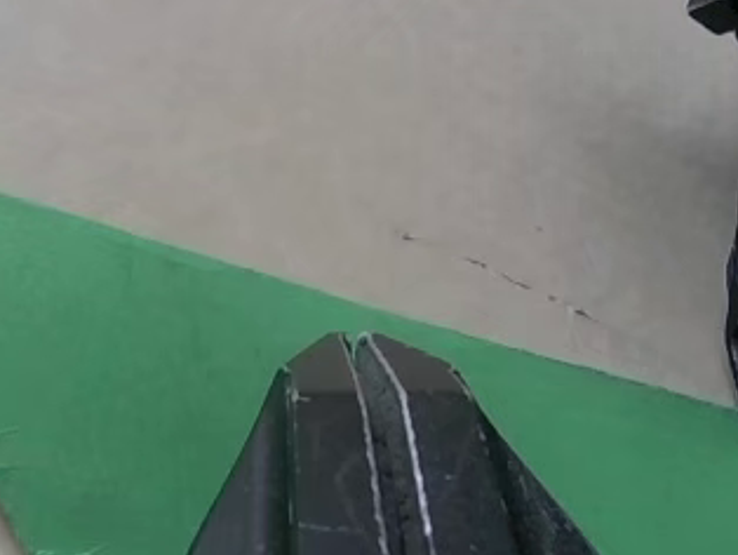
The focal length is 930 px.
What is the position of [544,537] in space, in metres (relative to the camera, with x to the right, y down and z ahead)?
(0.012, 0.019, 0.067)

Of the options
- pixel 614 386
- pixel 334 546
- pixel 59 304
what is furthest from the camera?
pixel 614 386

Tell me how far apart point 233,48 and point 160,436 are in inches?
2.45

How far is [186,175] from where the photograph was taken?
117 mm

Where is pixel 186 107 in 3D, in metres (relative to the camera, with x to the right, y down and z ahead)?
(-0.024, -0.023, 0.123)

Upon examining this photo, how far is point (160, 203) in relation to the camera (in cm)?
11.3

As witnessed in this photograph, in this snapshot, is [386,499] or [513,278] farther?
[513,278]

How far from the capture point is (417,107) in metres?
0.143

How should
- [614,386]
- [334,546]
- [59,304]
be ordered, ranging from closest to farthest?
[334,546], [59,304], [614,386]

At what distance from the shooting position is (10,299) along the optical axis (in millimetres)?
97

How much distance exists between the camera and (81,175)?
0.110 meters

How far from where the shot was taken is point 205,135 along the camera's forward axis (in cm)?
12.2

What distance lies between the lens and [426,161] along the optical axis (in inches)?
5.41

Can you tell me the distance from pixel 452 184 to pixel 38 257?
6.2cm

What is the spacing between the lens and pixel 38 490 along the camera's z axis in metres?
0.087

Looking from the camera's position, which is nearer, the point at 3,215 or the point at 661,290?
the point at 3,215

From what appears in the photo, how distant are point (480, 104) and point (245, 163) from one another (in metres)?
0.045

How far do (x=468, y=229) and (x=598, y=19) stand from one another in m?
0.066

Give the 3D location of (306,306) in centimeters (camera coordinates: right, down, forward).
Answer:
(-0.8, 0.4, 11.5)

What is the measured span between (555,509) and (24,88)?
82 mm

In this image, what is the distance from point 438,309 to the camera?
123 millimetres

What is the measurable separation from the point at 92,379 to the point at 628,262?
0.083 meters

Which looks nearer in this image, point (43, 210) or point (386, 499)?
point (386, 499)
